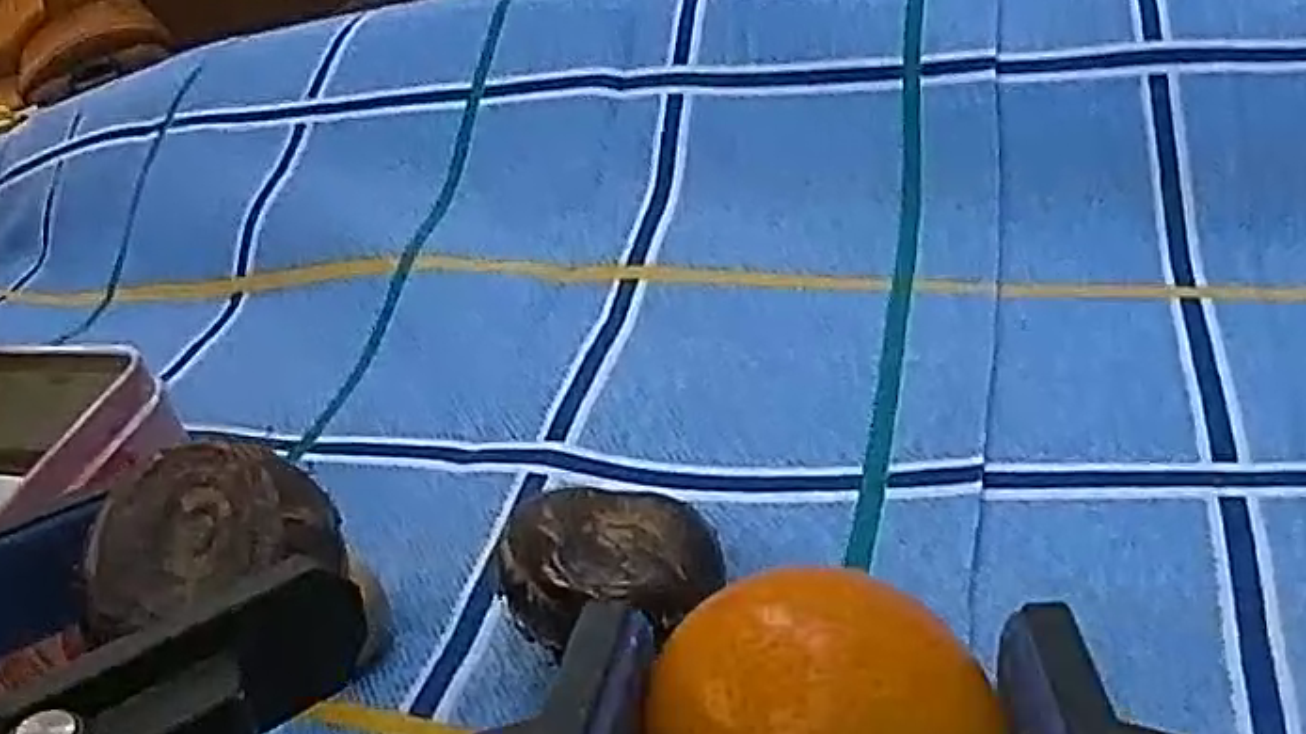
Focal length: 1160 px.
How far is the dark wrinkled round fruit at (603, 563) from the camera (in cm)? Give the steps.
Real span ≈ 4.0 cm
Edges: (499, 577), (719, 549)
Span in pixels = sqrt((719 - 499)^2 + (577 - 549)^2) = 222 px
Depth = focal length * real span / span in pixels = 1160 * 4.0 / 222 = 20.9 cm
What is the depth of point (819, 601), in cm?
11.5
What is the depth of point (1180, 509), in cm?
22.2
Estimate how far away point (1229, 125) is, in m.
0.311
